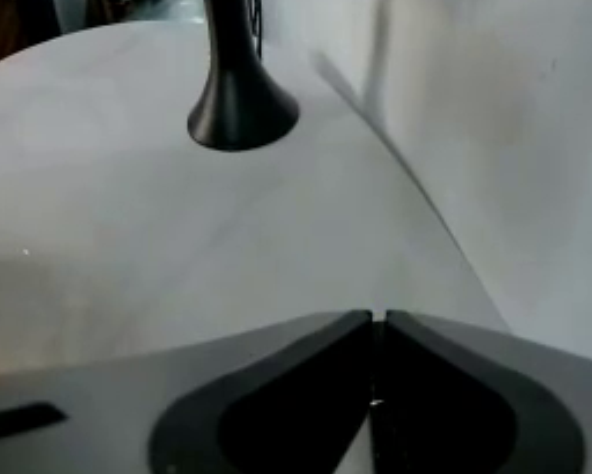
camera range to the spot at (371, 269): 0.205 metres
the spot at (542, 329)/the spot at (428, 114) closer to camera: the spot at (542, 329)
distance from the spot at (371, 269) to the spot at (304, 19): 0.468 metres
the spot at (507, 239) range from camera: 0.150 metres
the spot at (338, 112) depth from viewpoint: 0.302 metres
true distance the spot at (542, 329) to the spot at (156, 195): 0.253 metres
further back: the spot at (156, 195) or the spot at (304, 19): the spot at (304, 19)
